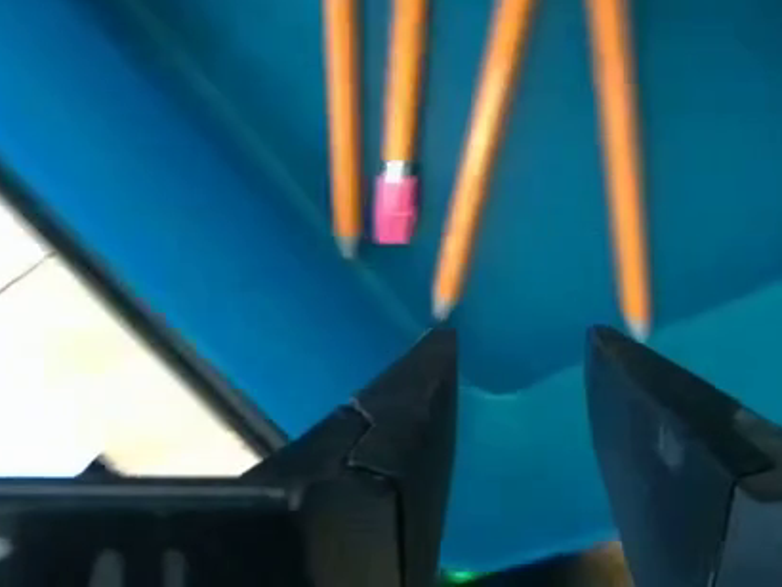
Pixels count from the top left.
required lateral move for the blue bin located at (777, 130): Right.
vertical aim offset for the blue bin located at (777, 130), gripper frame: Up: 2.8 centimeters.
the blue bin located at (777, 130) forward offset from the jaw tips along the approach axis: 7.5 centimeters.
